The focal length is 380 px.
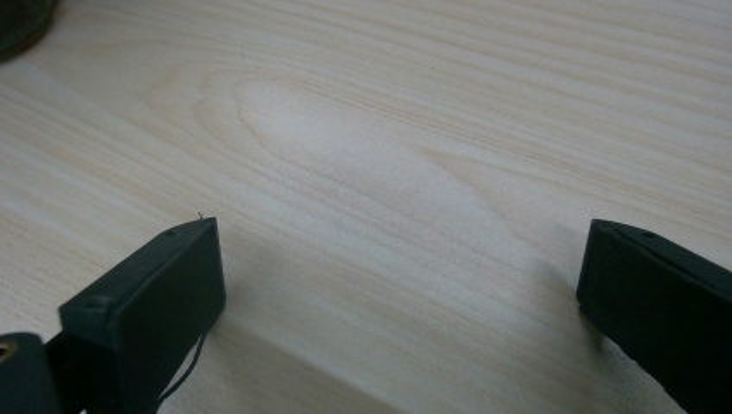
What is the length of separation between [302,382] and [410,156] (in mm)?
71

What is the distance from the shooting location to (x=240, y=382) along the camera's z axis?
89 millimetres

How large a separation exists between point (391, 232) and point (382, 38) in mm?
80

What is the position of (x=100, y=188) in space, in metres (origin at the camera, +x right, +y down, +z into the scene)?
(-0.081, -0.005, 0.114)

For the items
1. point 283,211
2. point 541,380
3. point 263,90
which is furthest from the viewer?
point 263,90

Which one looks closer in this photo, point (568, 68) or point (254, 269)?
point (254, 269)

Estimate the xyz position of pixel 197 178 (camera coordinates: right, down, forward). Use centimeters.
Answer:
(-5.2, -0.9, 11.5)

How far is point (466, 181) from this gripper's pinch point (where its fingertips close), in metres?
0.026

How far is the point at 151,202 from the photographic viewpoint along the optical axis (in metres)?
0.112

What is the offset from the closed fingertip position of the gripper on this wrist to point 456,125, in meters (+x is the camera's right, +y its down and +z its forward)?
(0.021, -0.034, 0.012)

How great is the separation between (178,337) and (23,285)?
6.7 cm

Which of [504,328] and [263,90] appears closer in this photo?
[504,328]

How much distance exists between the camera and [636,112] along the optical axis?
0.413ft

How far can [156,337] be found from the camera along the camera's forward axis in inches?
2.39

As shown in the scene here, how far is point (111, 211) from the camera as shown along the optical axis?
111 mm

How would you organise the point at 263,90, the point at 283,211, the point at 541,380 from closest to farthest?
1. the point at 541,380
2. the point at 283,211
3. the point at 263,90

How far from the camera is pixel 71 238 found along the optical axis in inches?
4.20

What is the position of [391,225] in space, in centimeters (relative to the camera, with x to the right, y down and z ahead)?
(0.7, 0.5, 10.8)

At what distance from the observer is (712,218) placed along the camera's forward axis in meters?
0.108

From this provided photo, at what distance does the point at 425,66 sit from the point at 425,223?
63mm

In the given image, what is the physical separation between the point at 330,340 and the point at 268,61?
0.102 meters

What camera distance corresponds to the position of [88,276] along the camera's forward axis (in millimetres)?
101

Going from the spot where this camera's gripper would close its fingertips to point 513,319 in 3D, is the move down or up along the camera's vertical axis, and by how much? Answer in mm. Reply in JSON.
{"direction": "down", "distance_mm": 22}

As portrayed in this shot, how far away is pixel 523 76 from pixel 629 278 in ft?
0.287

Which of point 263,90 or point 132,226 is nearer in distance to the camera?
point 132,226

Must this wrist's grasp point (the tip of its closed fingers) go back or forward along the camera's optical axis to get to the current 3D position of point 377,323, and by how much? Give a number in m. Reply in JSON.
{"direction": "back", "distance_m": 0.017}

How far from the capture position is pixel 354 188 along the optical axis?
0.113 metres
